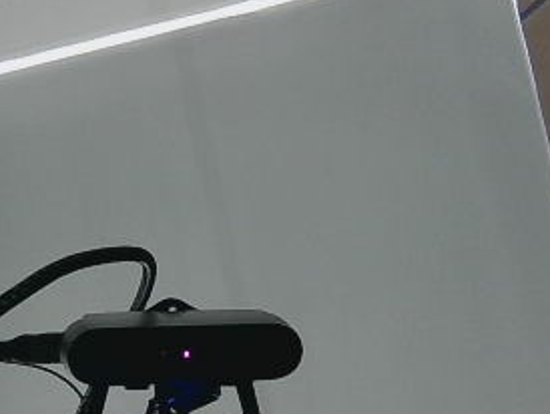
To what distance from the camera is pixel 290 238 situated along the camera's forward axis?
2538mm

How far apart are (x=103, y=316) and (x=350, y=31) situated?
229.5 centimetres

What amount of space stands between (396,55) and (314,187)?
1.363 ft

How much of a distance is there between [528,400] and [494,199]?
0.541 metres

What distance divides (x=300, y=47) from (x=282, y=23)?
0.269ft

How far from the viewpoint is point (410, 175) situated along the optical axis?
100.44 inches

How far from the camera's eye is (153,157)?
2547 millimetres

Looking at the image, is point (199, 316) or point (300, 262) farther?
point (300, 262)

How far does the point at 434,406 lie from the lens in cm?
251.7

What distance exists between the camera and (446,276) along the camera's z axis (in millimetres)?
2536

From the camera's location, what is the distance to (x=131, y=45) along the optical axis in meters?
2.566

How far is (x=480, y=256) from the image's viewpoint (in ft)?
8.333

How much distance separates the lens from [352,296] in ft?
8.305

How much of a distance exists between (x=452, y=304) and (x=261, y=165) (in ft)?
2.069

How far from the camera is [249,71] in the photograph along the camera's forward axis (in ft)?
8.414

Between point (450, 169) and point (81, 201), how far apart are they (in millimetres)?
1001

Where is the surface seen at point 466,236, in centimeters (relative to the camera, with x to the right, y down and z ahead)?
(50.8, 8.0, 254.3)

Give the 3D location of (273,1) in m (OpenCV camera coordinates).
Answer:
(-0.005, -0.554, 2.573)

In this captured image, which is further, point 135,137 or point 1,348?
point 135,137

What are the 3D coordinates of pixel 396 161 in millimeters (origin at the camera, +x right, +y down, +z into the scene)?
(323, -119, 2553)
